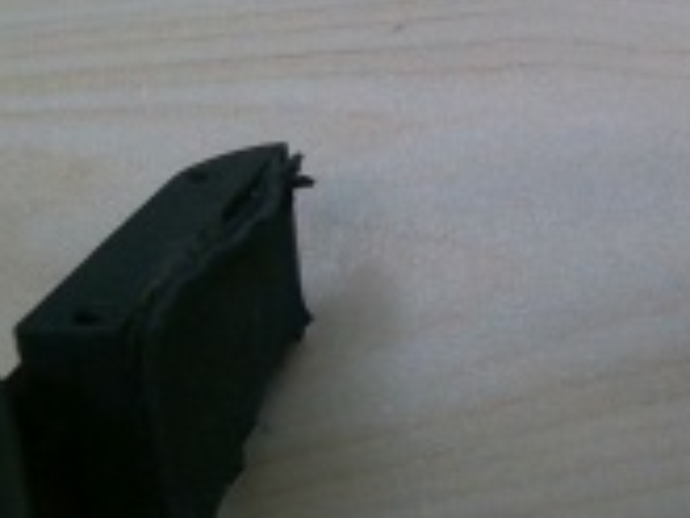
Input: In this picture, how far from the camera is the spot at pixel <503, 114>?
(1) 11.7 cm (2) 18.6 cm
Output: 1
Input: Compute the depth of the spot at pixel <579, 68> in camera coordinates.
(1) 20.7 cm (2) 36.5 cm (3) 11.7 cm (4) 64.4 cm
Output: 3
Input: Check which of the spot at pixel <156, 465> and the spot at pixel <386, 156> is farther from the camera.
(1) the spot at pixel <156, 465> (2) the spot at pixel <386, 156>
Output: 2
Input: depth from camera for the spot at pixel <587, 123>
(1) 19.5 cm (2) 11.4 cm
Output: 2
